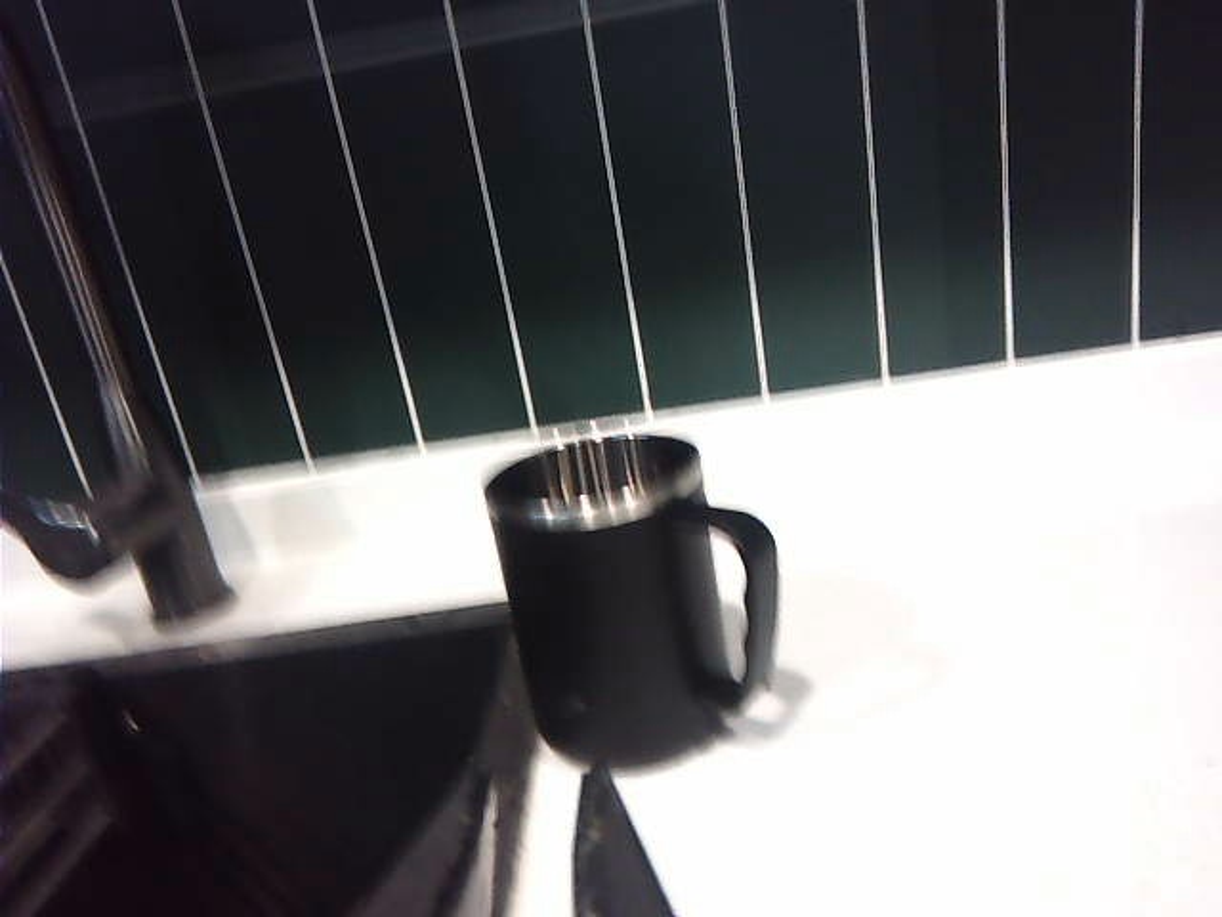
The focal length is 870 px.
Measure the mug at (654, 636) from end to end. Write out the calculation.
True span ≈ 13.1 cm
Opposite edges: (612, 439), (679, 751)
Span in the image = √((679 − 612)² + (751 − 439)²) = 319 px
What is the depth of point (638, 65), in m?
0.505
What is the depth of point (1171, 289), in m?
0.540
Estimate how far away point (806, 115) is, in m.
0.512
